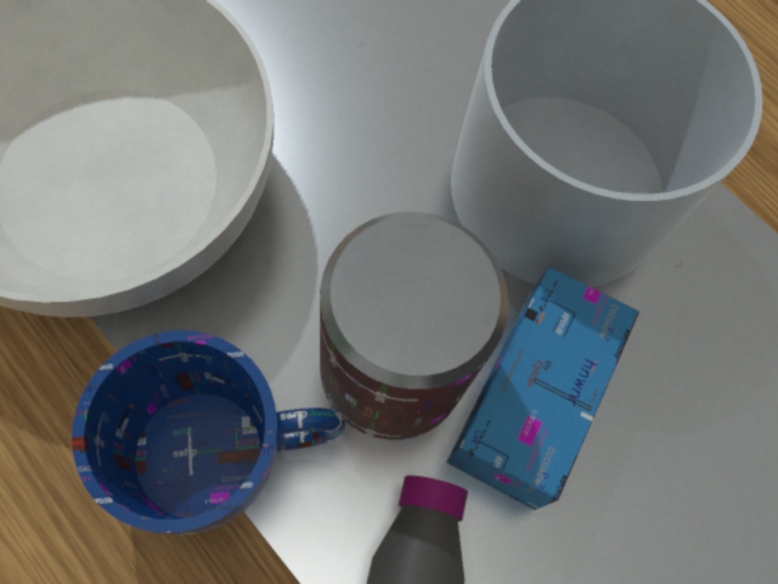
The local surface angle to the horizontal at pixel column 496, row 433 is 0 deg.
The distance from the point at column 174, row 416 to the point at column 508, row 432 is 16 centimetres.
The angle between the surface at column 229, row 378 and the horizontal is 84 deg.
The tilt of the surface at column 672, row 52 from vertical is 0 deg.
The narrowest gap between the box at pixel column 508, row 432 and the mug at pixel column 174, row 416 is 5 centimetres.
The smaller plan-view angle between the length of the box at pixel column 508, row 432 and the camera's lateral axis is 63 deg.
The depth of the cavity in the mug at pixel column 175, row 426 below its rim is 7 centimetres.
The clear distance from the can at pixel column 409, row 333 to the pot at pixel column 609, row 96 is 4 centimetres.
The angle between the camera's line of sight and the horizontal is 68 deg.
